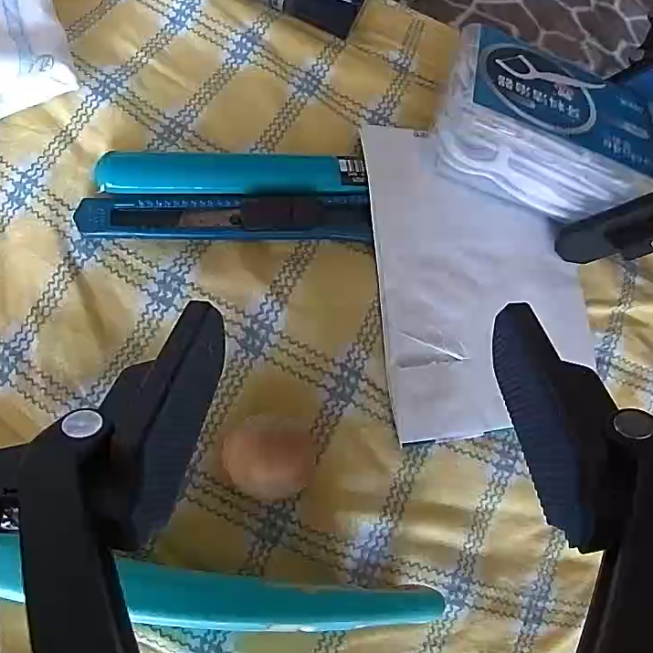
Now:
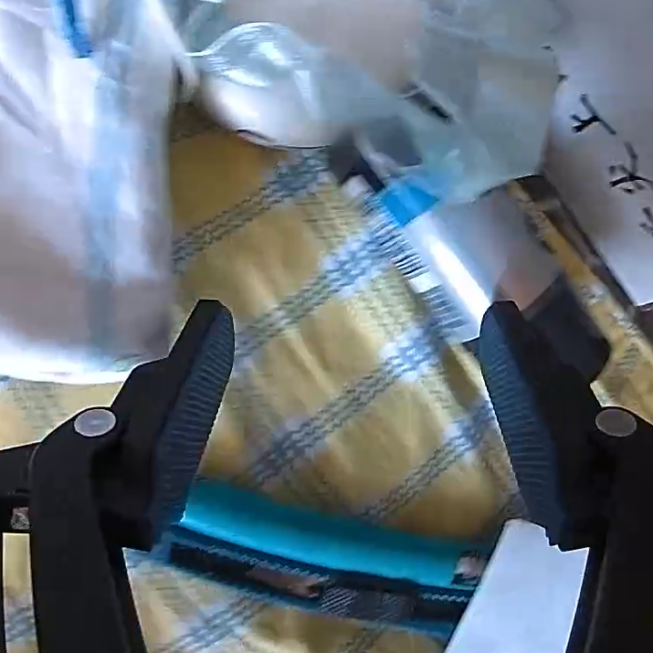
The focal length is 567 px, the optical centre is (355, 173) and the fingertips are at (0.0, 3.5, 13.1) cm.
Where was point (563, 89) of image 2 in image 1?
out of view
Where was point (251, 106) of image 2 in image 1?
out of view
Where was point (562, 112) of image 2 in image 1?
out of view
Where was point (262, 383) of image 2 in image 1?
[142, 94]
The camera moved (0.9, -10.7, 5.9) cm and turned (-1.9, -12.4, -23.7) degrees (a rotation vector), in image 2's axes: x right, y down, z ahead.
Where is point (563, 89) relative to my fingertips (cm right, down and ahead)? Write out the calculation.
Match in image 1: out of view, so can't triangulate
Depth ≈ 15.4 cm
Right of the camera ≈ 6.0 cm
Down from the camera ≈ -2.4 cm
From the fingertips = (right, down, depth) - fingertips = (6.0, -2.4, 15.4) - (0.0, 3.5, 13.1) = (6.0, -5.9, 2.3) cm
Is that point where the fingertips would close? no
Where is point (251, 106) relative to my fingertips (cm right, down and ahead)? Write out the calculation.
Match in image 1: out of view, so can't triangulate
Depth ≈ 13.9 cm
Right of the camera = (x - centre x) × depth / focal length = (251 - 355) × 13.9 / 567 = -2.5 cm
Down from the camera = (y - centre y) × depth / focal length = (106 - 173) × 13.9 / 567 = -1.6 cm
From the fingertips = (right, down, depth) - fingertips = (-2.5, -1.6, 13.9) - (0.0, 3.5, 13.1) = (-2.5, -5.1, 0.8) cm
Is that point where the fingertips would close? no
